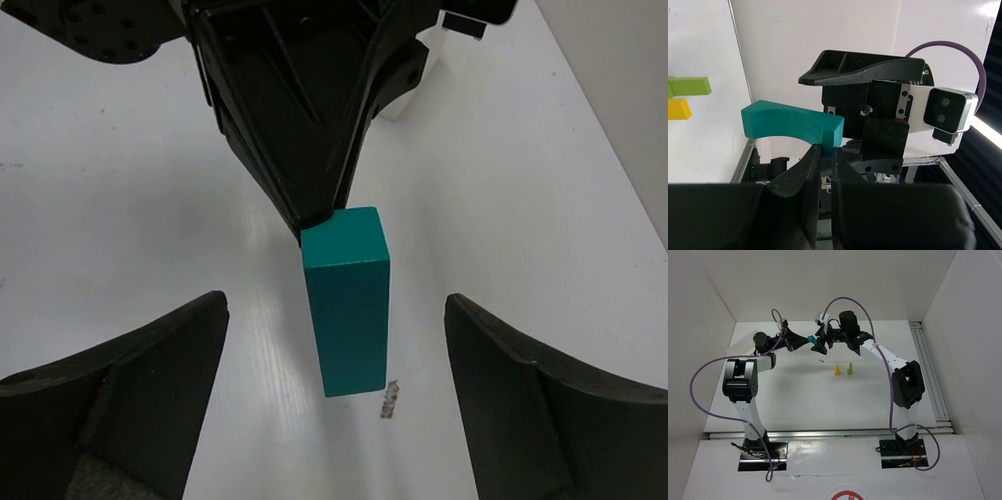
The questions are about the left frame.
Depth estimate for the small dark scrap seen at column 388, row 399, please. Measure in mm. 354 mm
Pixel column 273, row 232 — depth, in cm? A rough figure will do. 41 cm
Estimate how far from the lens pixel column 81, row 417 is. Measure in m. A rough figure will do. 0.07 m
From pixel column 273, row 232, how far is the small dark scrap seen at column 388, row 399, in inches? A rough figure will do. 7 in
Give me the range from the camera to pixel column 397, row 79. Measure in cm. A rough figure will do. 20 cm
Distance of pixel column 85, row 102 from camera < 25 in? Yes
